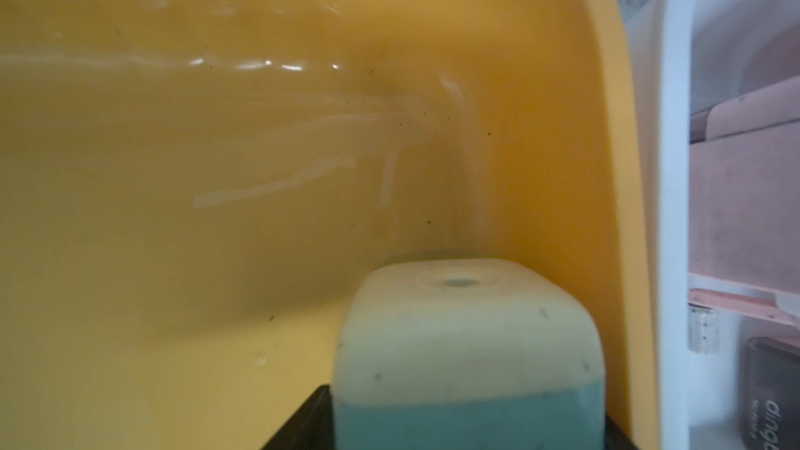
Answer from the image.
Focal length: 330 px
How far am I from the yellow plastic tub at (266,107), measured at the fingertips?
11.1 centimeters
